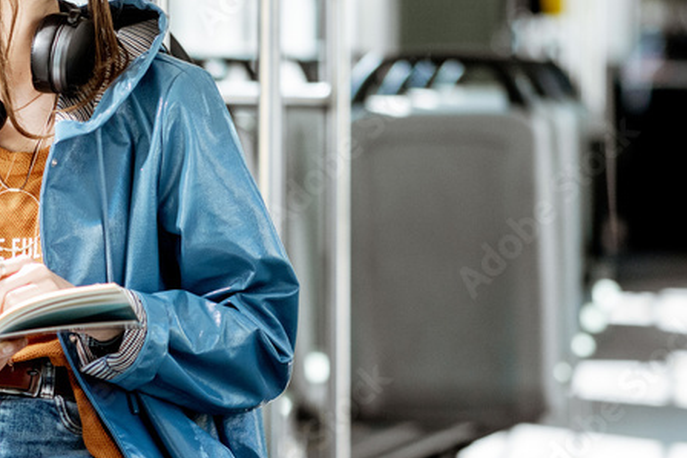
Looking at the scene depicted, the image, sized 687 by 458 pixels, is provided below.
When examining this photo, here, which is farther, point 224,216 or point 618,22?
point 618,22

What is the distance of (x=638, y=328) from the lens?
329 inches

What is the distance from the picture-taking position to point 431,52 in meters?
4.30

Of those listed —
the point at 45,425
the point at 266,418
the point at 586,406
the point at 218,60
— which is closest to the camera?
the point at 45,425

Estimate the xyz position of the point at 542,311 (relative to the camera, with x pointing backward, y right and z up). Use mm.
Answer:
(-3891, 453, -190)

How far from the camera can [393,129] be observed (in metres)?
3.86

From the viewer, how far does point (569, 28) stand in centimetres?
880

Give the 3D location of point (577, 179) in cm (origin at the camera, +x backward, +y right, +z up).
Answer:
(-437, 60, 13)

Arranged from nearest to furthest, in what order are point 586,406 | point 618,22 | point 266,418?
point 266,418 → point 586,406 → point 618,22

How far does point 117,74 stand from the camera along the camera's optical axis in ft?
6.27

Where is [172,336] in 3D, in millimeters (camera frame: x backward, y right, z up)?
(-1749, -180, -113)

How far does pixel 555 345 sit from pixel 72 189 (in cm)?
223

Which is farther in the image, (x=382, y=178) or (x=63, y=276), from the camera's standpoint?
(x=382, y=178)

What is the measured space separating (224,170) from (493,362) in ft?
6.95

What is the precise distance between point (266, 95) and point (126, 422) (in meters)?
1.01

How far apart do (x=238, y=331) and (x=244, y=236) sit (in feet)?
0.39

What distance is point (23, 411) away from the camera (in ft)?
5.96

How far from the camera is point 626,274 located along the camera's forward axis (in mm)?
10478

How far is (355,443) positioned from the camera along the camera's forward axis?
152 inches

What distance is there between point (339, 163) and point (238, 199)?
4.86 ft

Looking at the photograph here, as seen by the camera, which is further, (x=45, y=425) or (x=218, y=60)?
(x=218, y=60)

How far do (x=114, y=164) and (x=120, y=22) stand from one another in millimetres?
225

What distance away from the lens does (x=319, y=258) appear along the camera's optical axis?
4006mm
